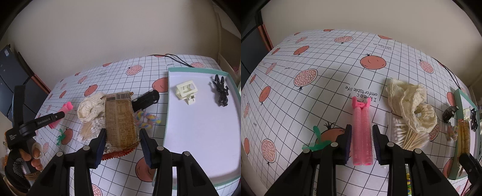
Input: Does the point at (392, 153) sit beyond the 100 millimetres mark from the camera?
Output: No
Input: Calculate the distance from the point at (383, 108) to the pink hair roller clip @ (362, 132). Report lengths in mm. Tell me briefly.
Output: Close to 79 millimetres.
Input: Is the pink hair roller clip @ (362, 132) out past 60 millimetres from the camera?
Output: Yes
Input: farther from camera: the point at (417, 105) or the point at (364, 45)? Tell me briefly.
Output: The point at (364, 45) is further away.
Input: How far do you reckon the point at (392, 153) is from the point at (364, 45), in mm? Tell me briefly.
Output: The distance is about 312 millimetres.
Input: Please report the distance between the lens and the point at (315, 89). Report lengths in mm. Tell me briefly.
Output: The point at (315, 89) sits about 183 millimetres away.
